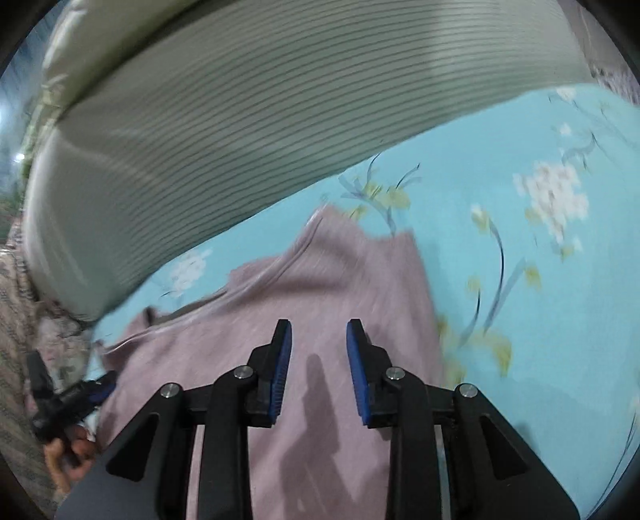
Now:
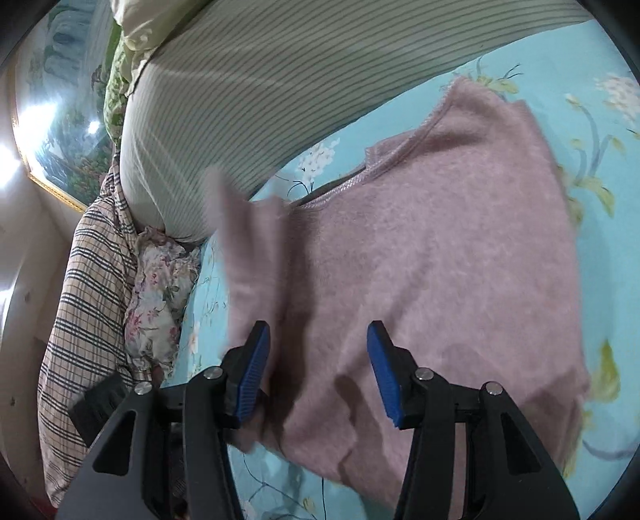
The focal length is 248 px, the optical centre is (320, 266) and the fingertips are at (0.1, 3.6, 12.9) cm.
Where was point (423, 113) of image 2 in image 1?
[289, 239]
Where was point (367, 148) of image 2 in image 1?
[231, 270]
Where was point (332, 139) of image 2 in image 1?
[205, 248]
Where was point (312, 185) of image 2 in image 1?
[180, 299]
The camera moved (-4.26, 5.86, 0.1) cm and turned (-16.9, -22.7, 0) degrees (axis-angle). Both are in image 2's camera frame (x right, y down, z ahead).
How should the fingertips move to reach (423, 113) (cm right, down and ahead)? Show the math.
Match in image 1: (289, 239)
Lens distortion: too large to triangulate
Estimated depth ≈ 20.1 cm
Right of the camera ≈ 10.5 cm
Down from the camera ≈ -15.5 cm
Offset = (right, down, depth) - fingertips = (10.5, -15.5, 20.1) - (0.1, 3.6, 12.9) = (10.4, -19.1, 7.2) cm
Between the fingers? no
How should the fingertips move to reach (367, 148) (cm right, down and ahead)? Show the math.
Match in image 1: (231, 270)
Lens distortion: too large to triangulate
Estimated depth ≈ 24.4 cm
Right of the camera ≈ 5.0 cm
Down from the camera ≈ -12.8 cm
Offset = (right, down, depth) - fingertips = (5.0, -12.8, 24.4) - (0.1, 3.6, 12.9) = (4.9, -16.4, 11.5) cm
Between the fingers? no
